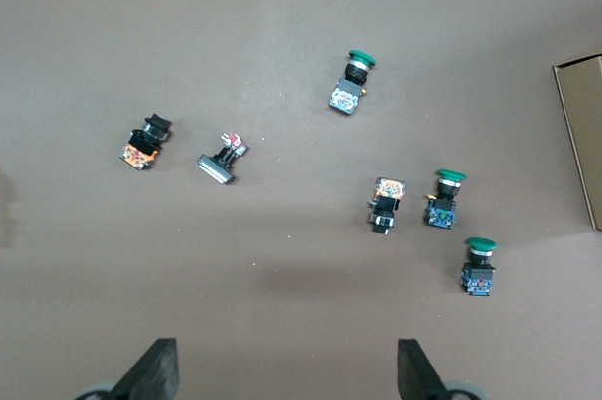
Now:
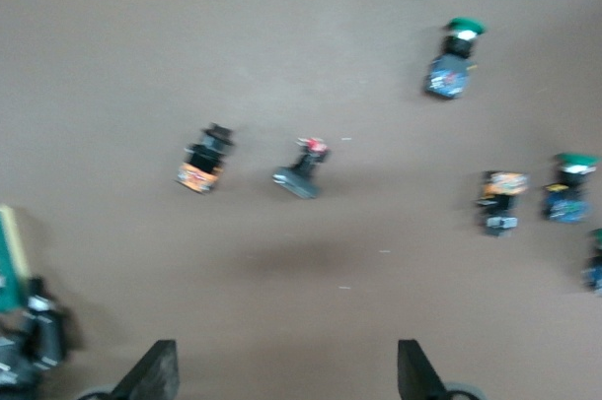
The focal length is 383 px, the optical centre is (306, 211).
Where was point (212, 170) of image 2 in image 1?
[152, 153]
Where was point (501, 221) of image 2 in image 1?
[387, 219]
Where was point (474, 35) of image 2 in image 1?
[366, 66]
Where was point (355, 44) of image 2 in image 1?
[276, 64]
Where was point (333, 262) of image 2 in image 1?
[245, 241]
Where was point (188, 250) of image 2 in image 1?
[126, 217]
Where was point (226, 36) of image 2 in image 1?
[173, 47]
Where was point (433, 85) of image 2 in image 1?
[334, 102]
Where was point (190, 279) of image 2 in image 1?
[126, 242]
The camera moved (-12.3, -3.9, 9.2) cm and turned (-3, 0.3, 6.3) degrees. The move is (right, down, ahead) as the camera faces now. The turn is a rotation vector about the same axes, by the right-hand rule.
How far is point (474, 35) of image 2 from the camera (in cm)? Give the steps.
In image 1: (366, 66)
Lens distortion: small
Corrected for the turn = (366, 66) rotated by (3, -0.3, -6.3) degrees = (348, 37)
Parallax in x = 348 − 474 = -126 px
Pixels from centre = 348 − 306 = 42 px
Depth = (focal length × move right − pixels from centre × move ahead) ÷ parallax = (383 × (-12.3) − 42 × 9.2) ÷ (-126) = (-4710.9 − 386.4) ÷ (-126) = -5097.3 ÷ (-126) = 40.5 cm
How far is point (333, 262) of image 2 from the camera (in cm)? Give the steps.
In image 1: (245, 241)
Lens distortion: small
Corrected for the turn = (245, 241) rotated by (3, -0.3, -6.3) degrees = (246, 228)
Parallax in x = 246 − 333 = -87 px
Pixels from centre = 246 − 306 = -60 px
Depth = (focal length × move right − pixels from centre × move ahead) ÷ parallax = (383 × (-12.3) − (-60) × 9.2) ÷ (-87) = (-4710.9 − (-552)) ÷ (-87) = -4158.9 ÷ (-87) = 47.8 cm
